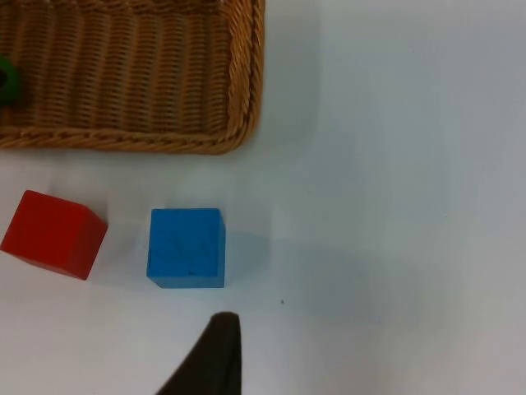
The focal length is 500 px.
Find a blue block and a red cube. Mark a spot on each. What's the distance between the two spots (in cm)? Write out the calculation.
Blue block: pixel (186, 236), depth ≈ 35.0 cm
Red cube: pixel (53, 234), depth ≈ 35.7 cm
Offset across the image ≈ 9.4 cm
Depth offset = 35.7 − 35.0 = 0.7 cm
Distance = √(offset across the image² + depth offset²) = √(9.4² + 0.7²) = 9.4 cm
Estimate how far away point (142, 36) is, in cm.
45.6
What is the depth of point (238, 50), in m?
0.41
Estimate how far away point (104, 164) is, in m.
0.43
